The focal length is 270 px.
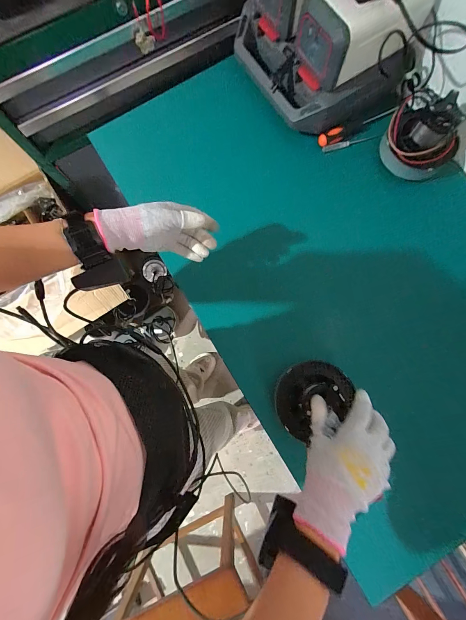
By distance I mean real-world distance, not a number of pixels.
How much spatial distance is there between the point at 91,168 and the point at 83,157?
1.34 inches

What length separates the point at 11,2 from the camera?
444 mm

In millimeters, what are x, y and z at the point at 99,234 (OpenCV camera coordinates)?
(-166, -94, 342)

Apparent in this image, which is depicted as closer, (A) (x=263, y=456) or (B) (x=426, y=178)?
(B) (x=426, y=178)

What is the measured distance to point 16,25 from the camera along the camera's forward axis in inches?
18.52

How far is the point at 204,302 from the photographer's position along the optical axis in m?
0.515

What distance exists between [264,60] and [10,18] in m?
0.450

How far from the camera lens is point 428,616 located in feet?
2.452

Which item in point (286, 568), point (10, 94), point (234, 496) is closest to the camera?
point (286, 568)

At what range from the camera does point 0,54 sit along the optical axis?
485 millimetres

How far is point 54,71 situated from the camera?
53.5 cm

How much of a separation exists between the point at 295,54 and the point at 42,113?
0.529m

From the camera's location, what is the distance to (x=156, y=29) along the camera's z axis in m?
0.558

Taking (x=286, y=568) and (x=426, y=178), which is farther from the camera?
(x=426, y=178)

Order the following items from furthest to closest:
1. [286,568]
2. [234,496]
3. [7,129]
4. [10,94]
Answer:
[234,496]
[7,129]
[10,94]
[286,568]

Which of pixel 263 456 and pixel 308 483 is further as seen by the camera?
pixel 263 456

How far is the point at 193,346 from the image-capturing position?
1.248 meters

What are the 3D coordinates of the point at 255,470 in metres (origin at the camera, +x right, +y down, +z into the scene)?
(0.094, 0.675, 1.153)

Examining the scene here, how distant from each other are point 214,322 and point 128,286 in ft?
2.636

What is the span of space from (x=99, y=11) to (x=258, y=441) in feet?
4.382

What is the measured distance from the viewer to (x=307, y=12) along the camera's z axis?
1.490 feet

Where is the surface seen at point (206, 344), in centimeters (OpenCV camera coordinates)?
(-12.2, 15.6, 125.0)

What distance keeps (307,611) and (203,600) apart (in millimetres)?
682
